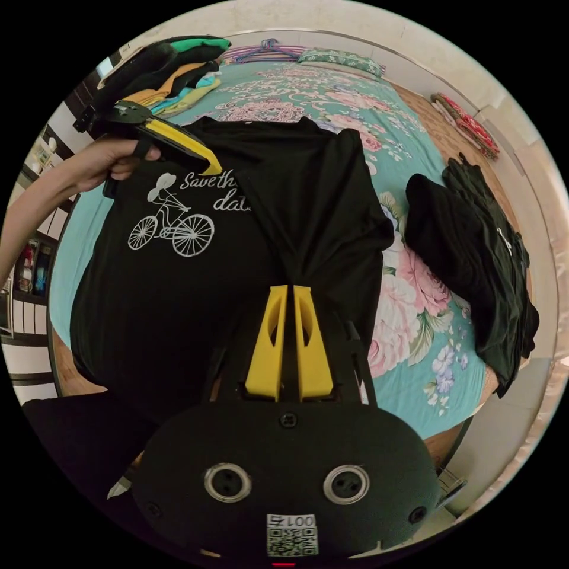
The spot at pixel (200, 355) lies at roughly 8 inches from the camera.
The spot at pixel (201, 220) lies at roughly 10 inches from the camera.
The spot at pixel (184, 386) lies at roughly 8 inches from the camera.
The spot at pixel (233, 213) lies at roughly 10 inches from the camera.
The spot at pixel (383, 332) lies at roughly 9 inches from the camera.
